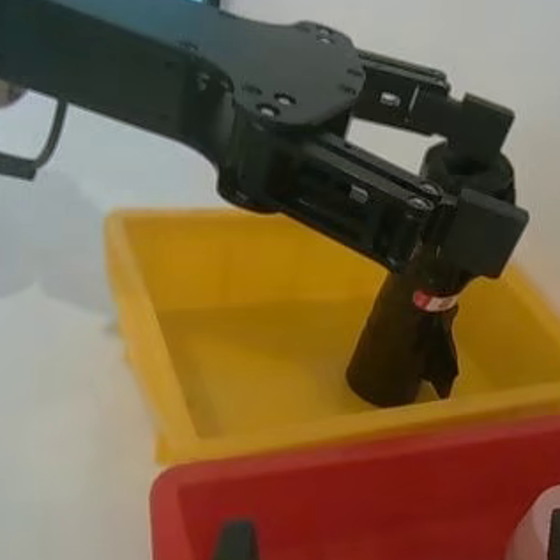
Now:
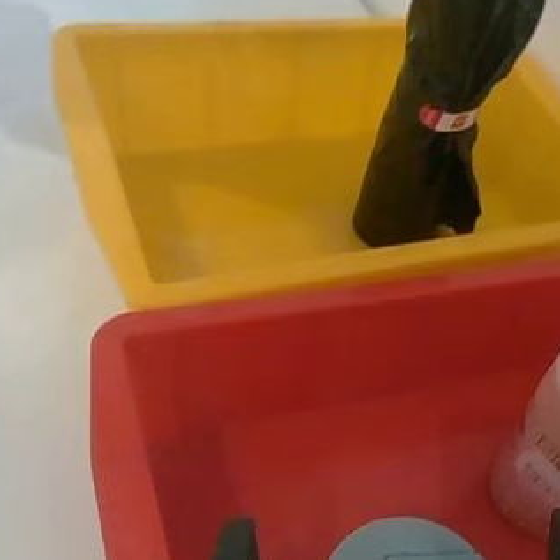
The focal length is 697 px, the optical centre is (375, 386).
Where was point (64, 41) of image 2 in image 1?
[114, 225]
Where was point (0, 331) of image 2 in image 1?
[39, 470]
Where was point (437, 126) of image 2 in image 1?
[427, 307]
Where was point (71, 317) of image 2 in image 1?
[102, 458]
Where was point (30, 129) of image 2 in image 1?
[64, 287]
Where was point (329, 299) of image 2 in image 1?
[344, 454]
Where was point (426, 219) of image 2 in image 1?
[413, 381]
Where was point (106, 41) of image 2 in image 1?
[148, 224]
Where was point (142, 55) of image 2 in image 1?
[175, 235]
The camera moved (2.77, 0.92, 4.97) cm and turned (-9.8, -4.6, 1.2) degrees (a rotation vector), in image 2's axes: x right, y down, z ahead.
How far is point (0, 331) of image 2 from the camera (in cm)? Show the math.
In image 1: (39, 470)
Lens distortion: small
Without the rotation = (39, 470) rotated by (9.8, 4.6, -1.2) degrees = (108, 356)
Disparity in x = 108 - 0 = 108 px
Pixels from centre = 108 - 375 = -267 px
Depth = (focal length · move right - pixels from centre · move ahead) / disparity = (697 · 2.77 - (-267) · 4.97) / 108 = (1930.69 - (-1326.99)) / 108 = 3257.68 / 108 = 30.2 cm
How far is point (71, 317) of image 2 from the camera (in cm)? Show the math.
In image 1: (102, 458)
Lens distortion: small
Without the rotation = (102, 458) rotated by (9.8, 4.6, -1.2) degrees = (166, 343)
Disparity in x = 166 - 71 = 95 px
Pixels from centre = 166 - 375 = -209 px
Depth = (focal length · move right - pixels from centre · move ahead) / disparity = (697 · 2.77 - (-209) · 4.97) / 95 = (1930.69 - (-1038.73)) / 95 = 2969.42 / 95 = 31.3 cm
